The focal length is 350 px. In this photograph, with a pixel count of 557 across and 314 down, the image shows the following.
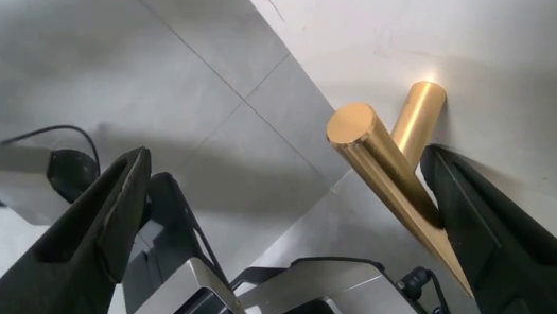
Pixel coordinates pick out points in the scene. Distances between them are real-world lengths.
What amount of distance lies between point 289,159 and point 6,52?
0.54m

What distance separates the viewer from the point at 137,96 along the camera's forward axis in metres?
0.58

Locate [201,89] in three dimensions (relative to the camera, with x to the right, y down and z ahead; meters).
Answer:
(-0.135, -0.117, 0.602)

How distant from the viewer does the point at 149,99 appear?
1.928 ft

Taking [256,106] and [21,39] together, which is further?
[256,106]

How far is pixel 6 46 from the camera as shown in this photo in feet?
1.57

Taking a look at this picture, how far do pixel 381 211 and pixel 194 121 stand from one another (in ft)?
1.61

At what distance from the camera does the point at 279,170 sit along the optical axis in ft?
2.63

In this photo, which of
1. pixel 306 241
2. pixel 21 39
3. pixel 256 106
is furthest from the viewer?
pixel 306 241

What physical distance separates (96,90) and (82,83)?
22mm

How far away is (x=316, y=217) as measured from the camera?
92.2 cm

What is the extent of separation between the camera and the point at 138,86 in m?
0.56

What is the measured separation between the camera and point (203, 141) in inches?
26.61

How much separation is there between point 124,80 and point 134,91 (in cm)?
2.7

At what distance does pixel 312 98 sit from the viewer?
0.69 m

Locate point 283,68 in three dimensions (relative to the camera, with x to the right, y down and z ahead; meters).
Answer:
(0.009, -0.158, 0.626)

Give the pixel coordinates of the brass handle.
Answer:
(388, 179)
